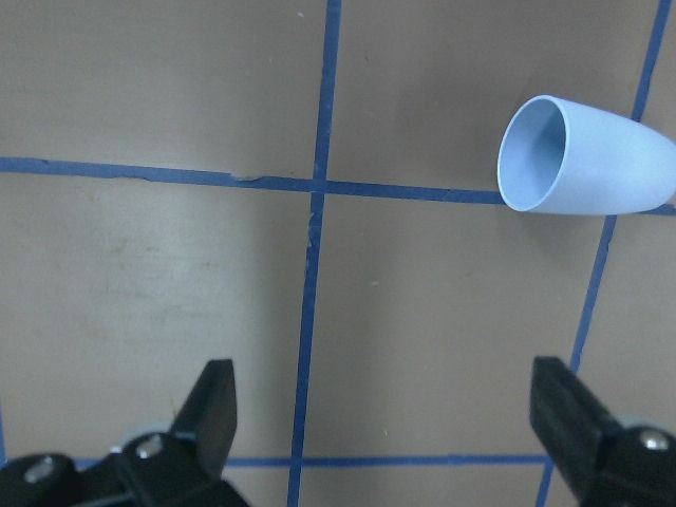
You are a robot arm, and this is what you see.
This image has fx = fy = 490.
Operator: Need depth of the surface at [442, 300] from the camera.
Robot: 0.407m.
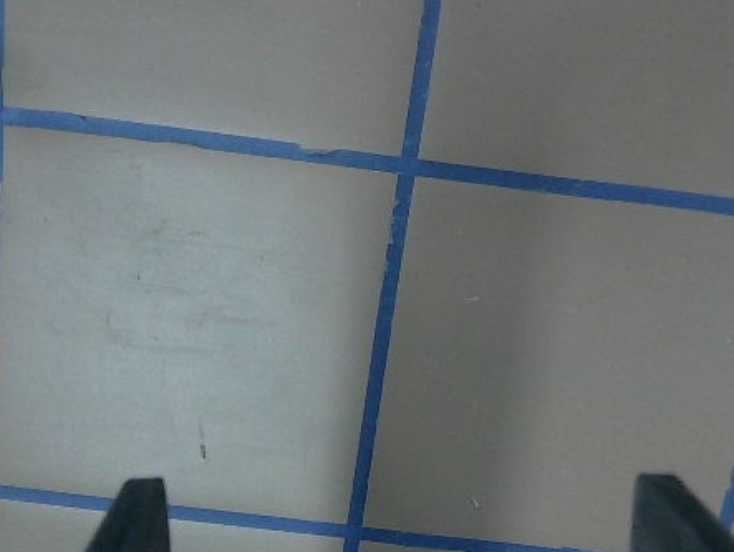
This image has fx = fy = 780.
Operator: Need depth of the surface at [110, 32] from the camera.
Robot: 0.436m.
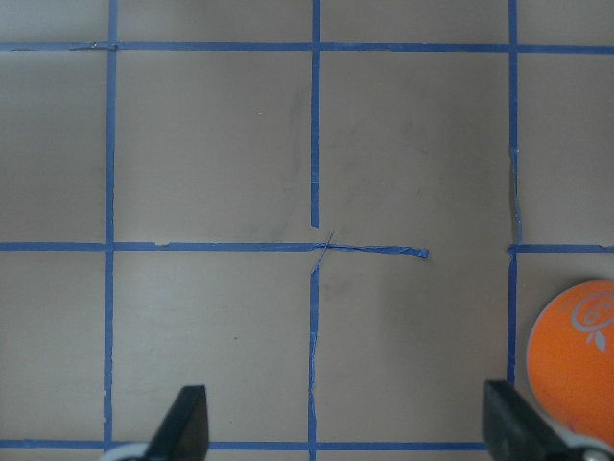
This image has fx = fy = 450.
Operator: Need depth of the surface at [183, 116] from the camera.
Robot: 0.530m.
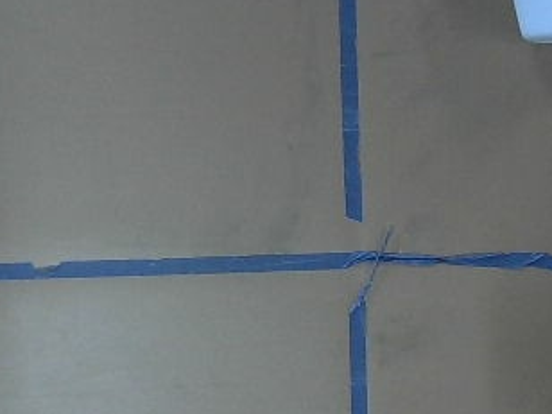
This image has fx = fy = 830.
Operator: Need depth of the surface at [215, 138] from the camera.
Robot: 0.500m.
